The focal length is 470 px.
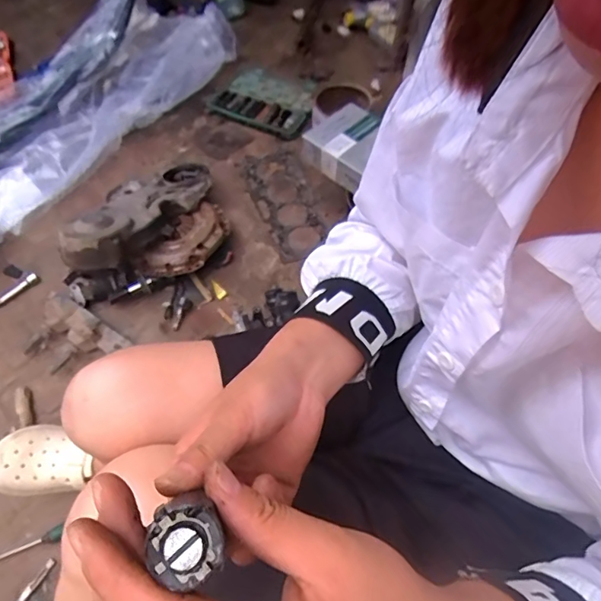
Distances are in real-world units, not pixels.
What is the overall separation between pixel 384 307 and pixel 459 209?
126 mm

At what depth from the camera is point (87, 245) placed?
33.33 inches

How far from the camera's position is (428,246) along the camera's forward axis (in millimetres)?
308

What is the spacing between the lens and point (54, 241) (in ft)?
3.56

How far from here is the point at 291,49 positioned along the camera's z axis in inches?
59.56

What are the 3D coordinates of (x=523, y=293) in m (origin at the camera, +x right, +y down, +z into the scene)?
(0.109, -0.004, 0.230)

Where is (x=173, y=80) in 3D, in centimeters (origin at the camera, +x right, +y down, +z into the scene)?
(-35.7, -62.0, 132.0)

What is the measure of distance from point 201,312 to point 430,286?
719 millimetres

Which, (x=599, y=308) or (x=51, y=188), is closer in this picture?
(x=599, y=308)

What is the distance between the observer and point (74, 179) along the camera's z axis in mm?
1151

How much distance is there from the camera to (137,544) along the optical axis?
0.17 m

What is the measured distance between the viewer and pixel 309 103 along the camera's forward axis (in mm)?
1297

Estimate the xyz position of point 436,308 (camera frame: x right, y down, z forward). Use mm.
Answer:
(98, 6, 338)

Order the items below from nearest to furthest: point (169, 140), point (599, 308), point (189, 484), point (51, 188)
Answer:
point (599, 308) < point (189, 484) < point (51, 188) < point (169, 140)

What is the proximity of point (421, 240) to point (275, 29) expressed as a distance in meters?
1.50

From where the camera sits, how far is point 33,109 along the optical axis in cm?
123.4

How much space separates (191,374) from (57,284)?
707 mm

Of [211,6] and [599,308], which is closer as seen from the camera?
[599,308]

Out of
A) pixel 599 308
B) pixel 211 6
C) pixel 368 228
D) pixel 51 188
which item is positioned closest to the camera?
pixel 599 308

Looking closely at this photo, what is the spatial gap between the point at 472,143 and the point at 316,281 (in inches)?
8.26

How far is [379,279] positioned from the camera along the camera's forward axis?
0.38 m

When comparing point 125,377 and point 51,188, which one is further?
point 51,188

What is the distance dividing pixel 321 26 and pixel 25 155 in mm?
999
